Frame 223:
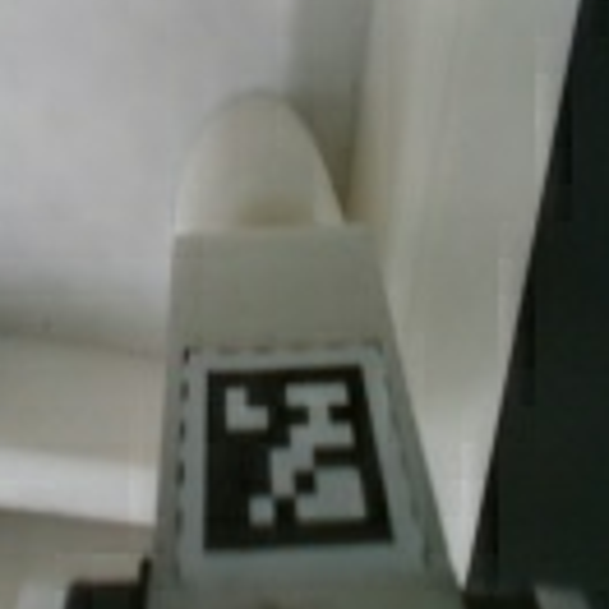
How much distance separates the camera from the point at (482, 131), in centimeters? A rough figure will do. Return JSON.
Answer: {"value_cm": 13}
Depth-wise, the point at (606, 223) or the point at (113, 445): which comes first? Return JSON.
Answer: {"value": "point at (113, 445)"}
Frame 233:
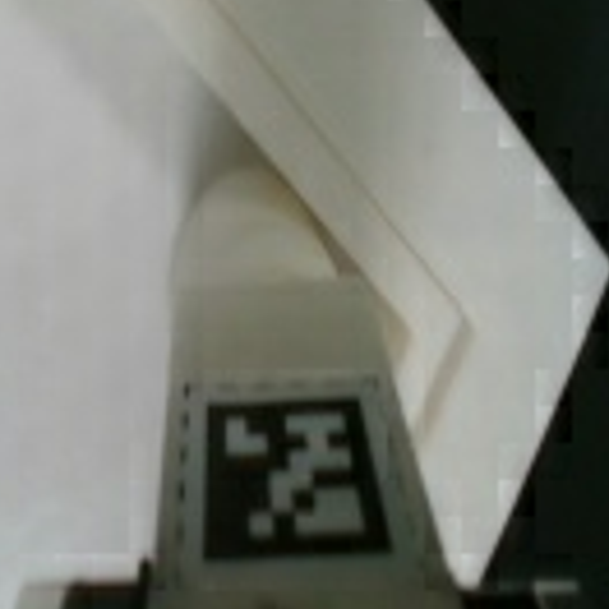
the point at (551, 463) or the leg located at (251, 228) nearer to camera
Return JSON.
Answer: {"value": "leg located at (251, 228)"}
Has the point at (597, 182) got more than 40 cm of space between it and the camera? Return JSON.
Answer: {"value": false}
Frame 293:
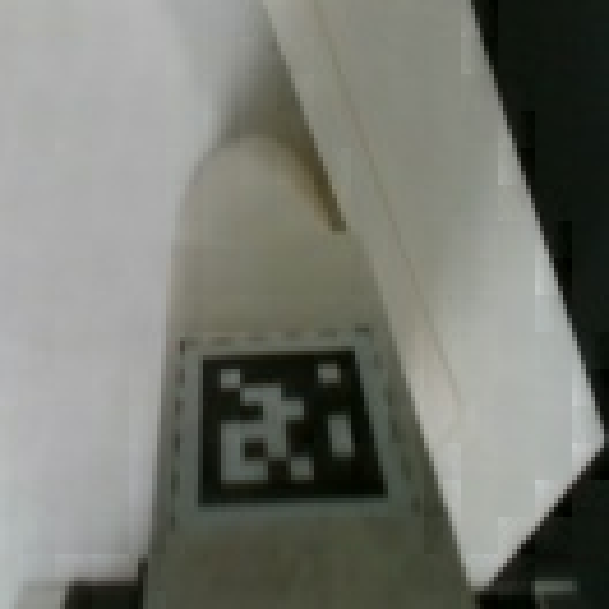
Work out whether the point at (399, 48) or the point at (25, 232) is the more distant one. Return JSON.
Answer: {"value": "point at (25, 232)"}
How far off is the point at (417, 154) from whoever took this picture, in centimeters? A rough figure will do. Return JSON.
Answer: {"value_cm": 12}
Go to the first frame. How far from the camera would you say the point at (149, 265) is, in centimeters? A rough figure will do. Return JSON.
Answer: {"value_cm": 15}
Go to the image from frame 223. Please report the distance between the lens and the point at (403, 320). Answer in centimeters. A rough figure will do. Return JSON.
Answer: {"value_cm": 13}
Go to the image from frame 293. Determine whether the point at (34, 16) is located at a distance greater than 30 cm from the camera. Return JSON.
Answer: {"value": false}
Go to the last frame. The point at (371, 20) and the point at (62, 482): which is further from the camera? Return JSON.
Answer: {"value": "point at (62, 482)"}
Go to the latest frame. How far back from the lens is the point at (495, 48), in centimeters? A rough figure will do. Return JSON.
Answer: {"value_cm": 15}
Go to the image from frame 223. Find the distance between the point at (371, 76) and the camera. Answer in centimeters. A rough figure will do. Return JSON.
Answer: {"value_cm": 14}
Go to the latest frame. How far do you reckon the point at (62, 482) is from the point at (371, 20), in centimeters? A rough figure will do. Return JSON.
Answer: {"value_cm": 9}
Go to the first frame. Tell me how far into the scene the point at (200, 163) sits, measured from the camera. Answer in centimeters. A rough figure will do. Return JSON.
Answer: {"value_cm": 14}
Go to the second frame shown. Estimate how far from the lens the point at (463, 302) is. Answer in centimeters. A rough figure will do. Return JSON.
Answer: {"value_cm": 13}
